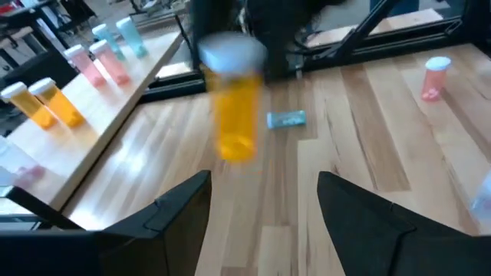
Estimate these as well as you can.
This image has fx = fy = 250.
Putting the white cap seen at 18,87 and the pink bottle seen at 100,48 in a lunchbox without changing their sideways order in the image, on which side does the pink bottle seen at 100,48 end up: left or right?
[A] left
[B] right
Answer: B
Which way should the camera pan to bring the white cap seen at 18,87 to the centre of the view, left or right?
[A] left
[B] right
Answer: A
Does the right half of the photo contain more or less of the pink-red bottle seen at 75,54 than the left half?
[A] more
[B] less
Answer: B
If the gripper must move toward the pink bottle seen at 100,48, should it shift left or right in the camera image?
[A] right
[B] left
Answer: B
